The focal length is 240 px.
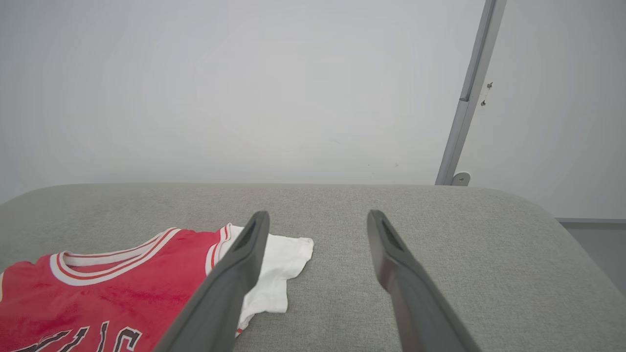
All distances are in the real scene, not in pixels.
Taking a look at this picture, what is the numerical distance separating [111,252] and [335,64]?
467 millimetres

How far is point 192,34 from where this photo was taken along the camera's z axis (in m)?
0.45

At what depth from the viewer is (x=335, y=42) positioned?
441mm

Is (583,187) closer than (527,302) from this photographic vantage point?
No

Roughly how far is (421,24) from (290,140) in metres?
0.33

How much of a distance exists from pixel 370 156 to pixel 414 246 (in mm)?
286

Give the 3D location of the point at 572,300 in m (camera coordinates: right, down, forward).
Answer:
(0.281, 0.134, 0.248)

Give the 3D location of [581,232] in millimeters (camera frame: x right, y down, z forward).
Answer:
(793, 169, 683)

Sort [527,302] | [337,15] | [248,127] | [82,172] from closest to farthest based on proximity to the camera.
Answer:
[527,302]
[337,15]
[248,127]
[82,172]

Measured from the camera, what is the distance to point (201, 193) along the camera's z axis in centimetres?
43.8

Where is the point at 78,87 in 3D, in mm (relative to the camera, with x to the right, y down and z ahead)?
(-517, -195, 523)

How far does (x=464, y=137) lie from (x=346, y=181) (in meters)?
0.30

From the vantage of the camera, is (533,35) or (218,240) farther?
(533,35)

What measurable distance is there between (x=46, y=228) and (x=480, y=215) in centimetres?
69.8

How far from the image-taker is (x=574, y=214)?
68.1 centimetres

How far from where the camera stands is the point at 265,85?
19.40 inches

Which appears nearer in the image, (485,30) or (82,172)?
(485,30)

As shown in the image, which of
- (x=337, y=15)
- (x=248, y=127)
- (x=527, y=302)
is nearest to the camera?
(x=527, y=302)

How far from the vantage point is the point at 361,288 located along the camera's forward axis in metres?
0.27

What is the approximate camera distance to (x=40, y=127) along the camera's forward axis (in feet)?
1.94

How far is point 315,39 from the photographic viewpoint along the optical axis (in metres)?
0.44

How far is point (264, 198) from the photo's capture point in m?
0.41

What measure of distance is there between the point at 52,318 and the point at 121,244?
0.12 m
